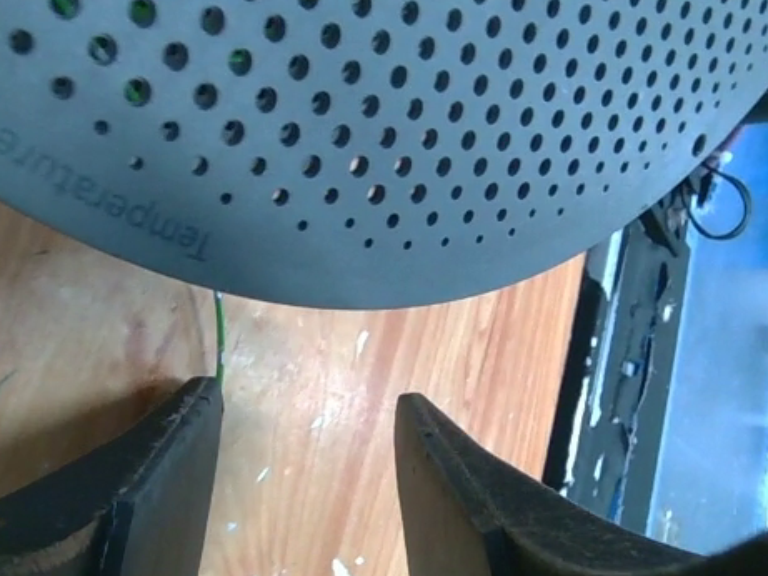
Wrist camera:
left or right for the perforated spool
Left
